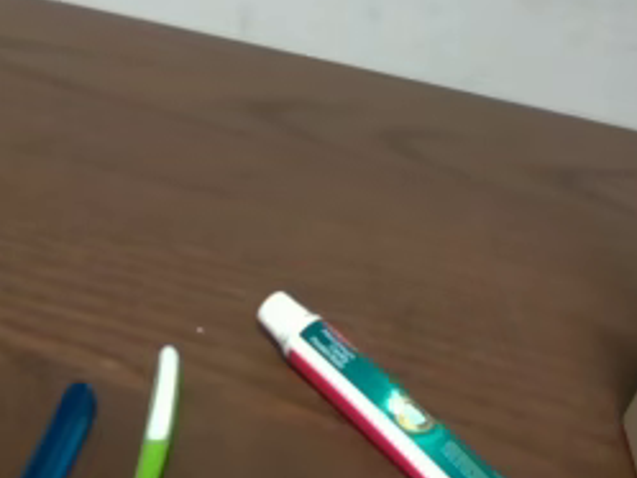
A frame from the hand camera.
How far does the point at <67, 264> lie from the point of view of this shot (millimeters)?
About 369 mm from the camera.
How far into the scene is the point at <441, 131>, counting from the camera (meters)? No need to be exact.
That's 0.55 m.
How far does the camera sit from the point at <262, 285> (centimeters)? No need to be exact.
Maybe 39 cm.
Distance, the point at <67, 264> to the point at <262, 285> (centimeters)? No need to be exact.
Approximately 9 cm.
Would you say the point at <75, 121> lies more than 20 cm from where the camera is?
yes
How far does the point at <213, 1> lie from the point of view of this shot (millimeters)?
Close to 589 mm.
